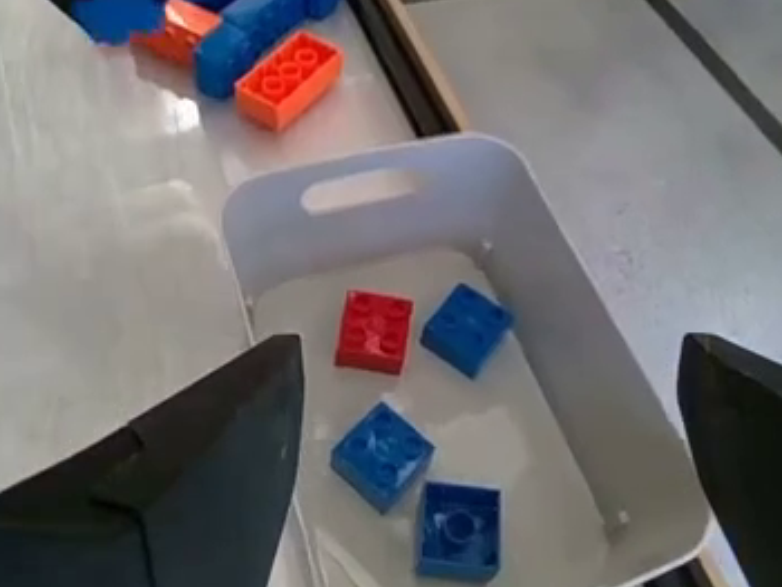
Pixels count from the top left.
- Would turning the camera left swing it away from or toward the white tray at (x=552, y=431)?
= away from
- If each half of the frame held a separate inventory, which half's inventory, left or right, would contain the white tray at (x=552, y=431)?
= right
